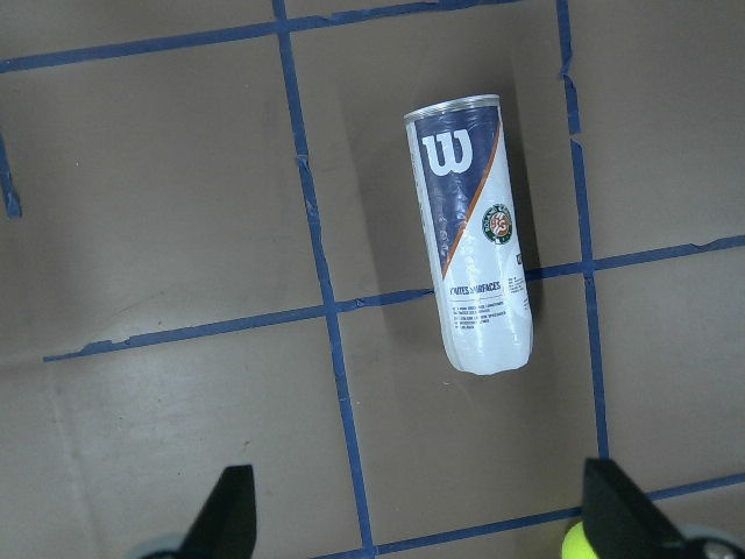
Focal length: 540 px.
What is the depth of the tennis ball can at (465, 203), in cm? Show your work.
Actual size ≈ 21.3 cm
Edges: (450, 100), (492, 374)
Apparent size = √((492 − 450)² + (374 − 100)²) = 277 px
Distance from the camera = focal length × actual size ÷ apparent size = 540 × 21.3 ÷ 277 = 41.5 cm
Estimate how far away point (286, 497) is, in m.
0.499
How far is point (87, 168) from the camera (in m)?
0.443
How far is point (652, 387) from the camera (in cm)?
51.5
